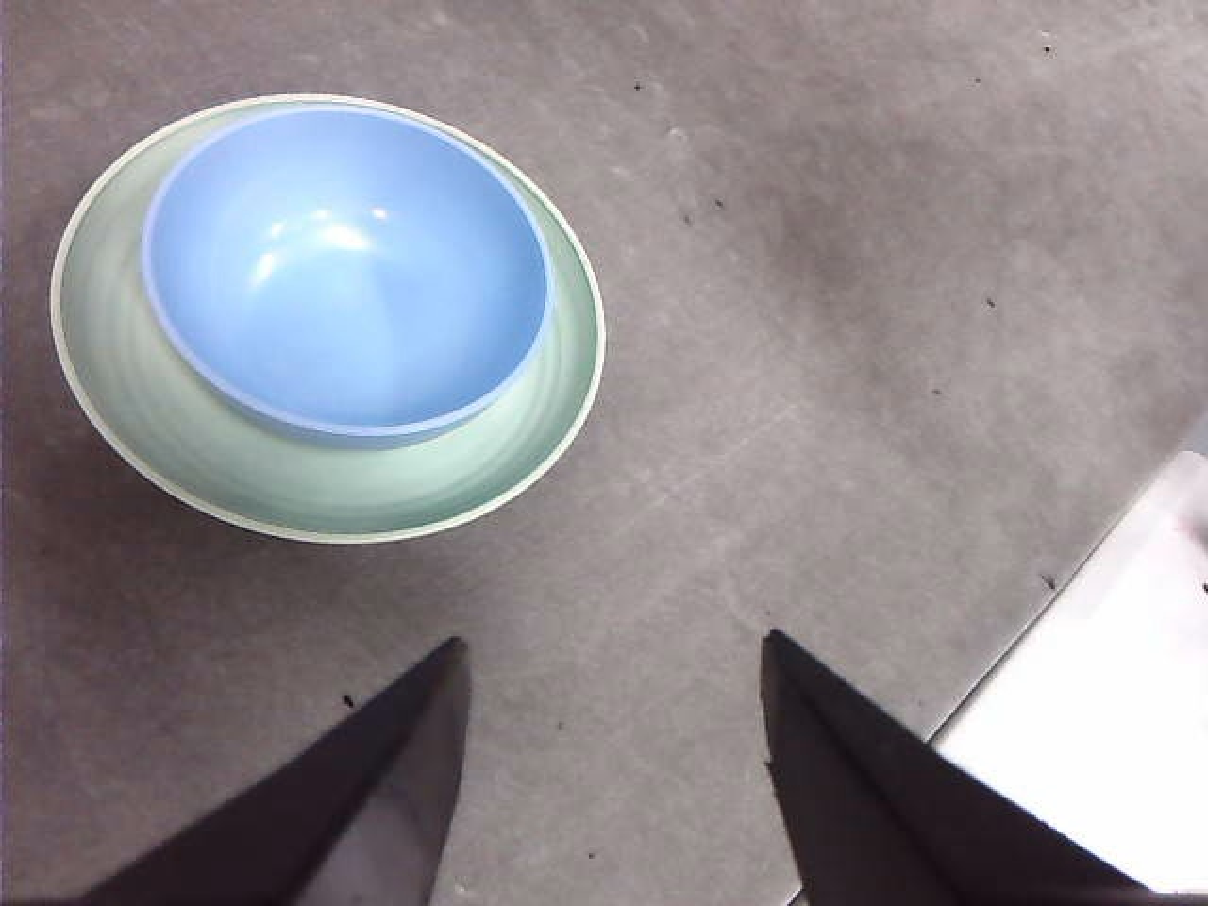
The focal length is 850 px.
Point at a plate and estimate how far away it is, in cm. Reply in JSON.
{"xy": [302, 480], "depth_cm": 30.9}
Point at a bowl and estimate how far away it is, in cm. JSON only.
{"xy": [346, 267], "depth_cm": 35.4}
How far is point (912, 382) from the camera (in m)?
0.436
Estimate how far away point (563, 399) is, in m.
0.349
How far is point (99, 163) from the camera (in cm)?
35.0
